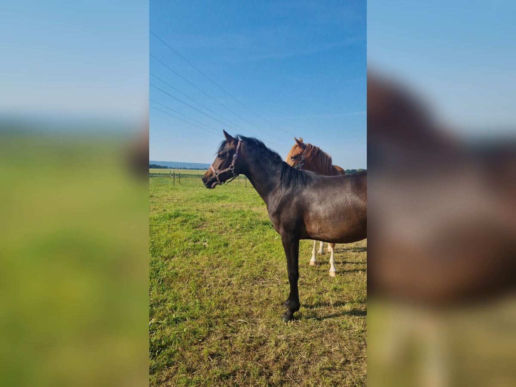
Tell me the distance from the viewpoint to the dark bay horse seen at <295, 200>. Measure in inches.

~88.9 inches

